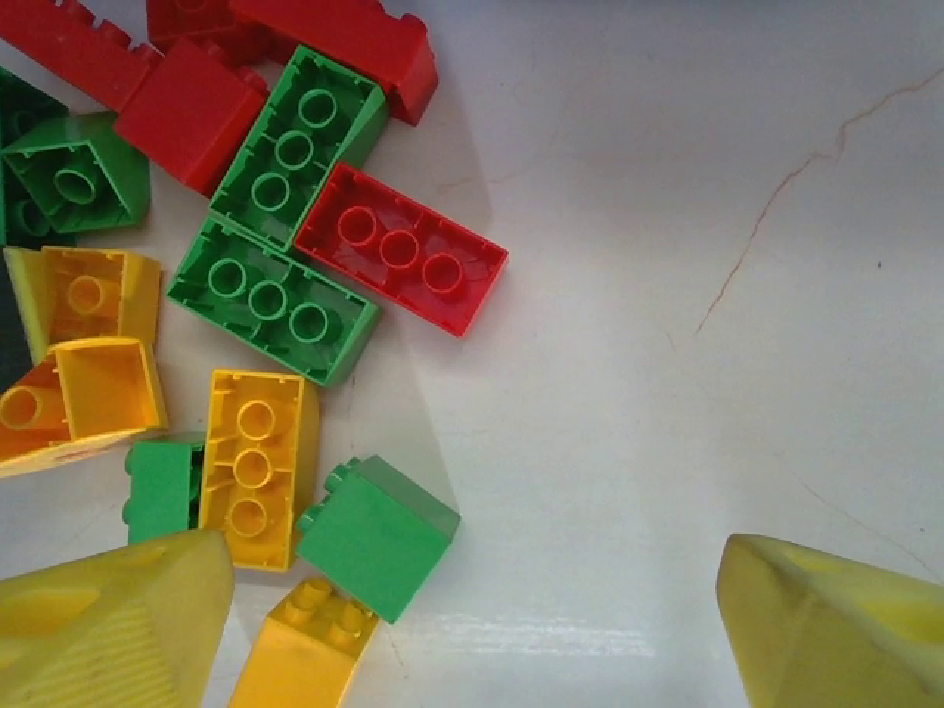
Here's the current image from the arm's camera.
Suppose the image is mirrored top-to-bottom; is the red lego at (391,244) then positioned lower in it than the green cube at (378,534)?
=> Yes.
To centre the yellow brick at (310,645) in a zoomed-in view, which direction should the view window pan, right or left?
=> Left.
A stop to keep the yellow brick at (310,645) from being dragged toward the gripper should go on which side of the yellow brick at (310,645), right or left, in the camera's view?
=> Right.
